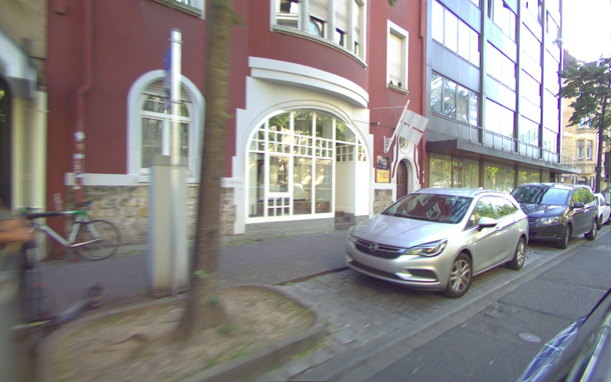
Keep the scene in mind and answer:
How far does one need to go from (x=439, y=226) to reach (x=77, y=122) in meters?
6.04

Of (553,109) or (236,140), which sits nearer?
(236,140)

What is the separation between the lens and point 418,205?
6527mm

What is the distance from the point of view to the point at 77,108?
5.34m

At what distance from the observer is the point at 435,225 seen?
4530 mm

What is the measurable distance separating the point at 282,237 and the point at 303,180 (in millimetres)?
3084

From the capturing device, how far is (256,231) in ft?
25.7

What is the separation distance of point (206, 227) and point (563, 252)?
28.3 feet

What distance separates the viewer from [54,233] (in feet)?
17.0

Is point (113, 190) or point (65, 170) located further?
point (113, 190)

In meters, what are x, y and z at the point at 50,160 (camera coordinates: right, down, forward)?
(-4.18, -0.43, 5.25)

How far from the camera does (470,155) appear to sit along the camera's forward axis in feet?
52.8

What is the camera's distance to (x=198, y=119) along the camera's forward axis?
22.7 ft

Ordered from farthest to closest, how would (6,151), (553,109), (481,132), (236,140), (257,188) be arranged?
(553,109)
(481,132)
(257,188)
(236,140)
(6,151)

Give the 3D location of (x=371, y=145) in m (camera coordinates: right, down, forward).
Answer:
(2.40, -1.39, 10.76)

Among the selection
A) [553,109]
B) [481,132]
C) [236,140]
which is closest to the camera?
[236,140]

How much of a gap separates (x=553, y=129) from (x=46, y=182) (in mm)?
33948

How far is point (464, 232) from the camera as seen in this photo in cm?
453

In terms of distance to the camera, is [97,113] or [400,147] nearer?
[97,113]

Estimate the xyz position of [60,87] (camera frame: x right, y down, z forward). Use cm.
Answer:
(-406, -163, 532)

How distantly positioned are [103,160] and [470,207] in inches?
249

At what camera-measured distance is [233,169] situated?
24.5 feet

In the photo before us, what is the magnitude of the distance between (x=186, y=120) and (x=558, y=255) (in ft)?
29.8
